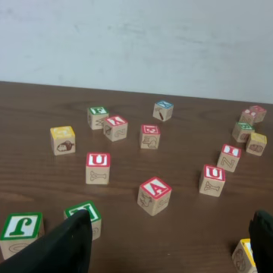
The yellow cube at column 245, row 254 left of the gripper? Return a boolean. False
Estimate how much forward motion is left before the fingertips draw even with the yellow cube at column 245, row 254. About 3.9 in.
